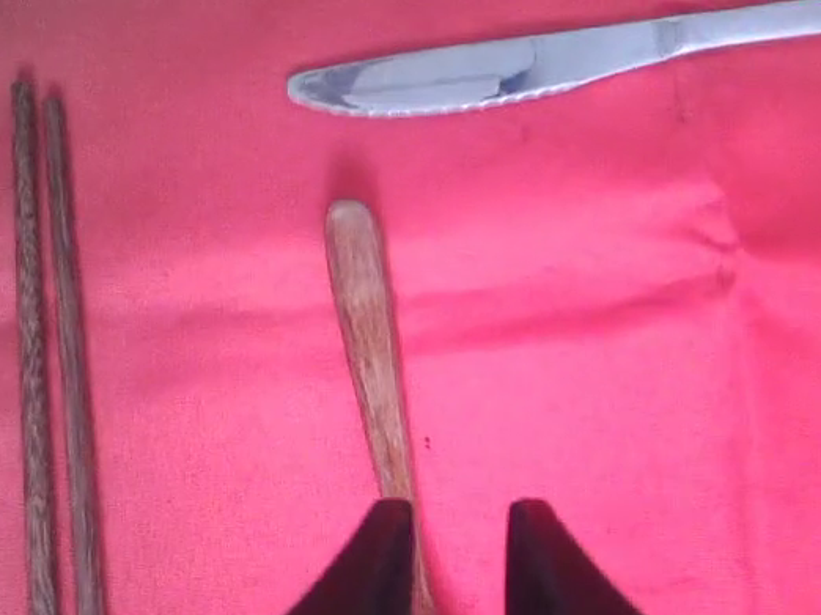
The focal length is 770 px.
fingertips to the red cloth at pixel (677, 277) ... 11.4cm.
